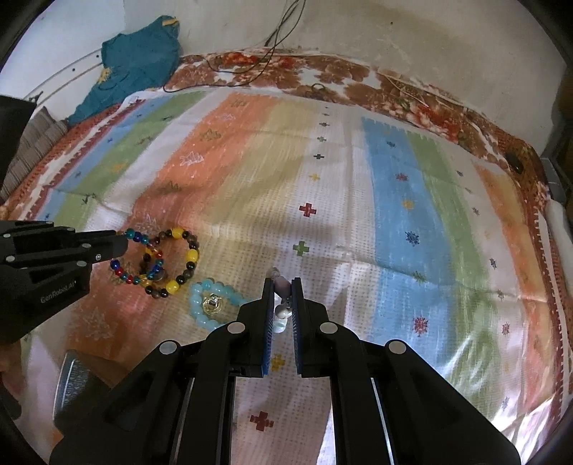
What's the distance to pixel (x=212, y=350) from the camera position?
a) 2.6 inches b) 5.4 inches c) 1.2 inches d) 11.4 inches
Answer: a
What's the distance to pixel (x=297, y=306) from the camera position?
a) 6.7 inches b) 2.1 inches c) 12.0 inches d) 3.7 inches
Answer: d
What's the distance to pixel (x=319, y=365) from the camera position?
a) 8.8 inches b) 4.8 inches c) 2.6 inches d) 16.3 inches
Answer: c
